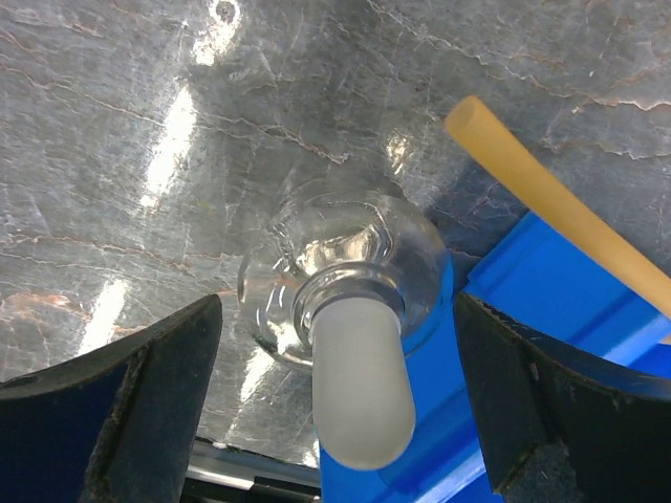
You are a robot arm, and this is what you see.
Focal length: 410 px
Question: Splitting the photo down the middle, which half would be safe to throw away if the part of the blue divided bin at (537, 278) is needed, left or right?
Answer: left

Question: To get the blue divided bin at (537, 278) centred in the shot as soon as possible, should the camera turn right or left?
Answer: right

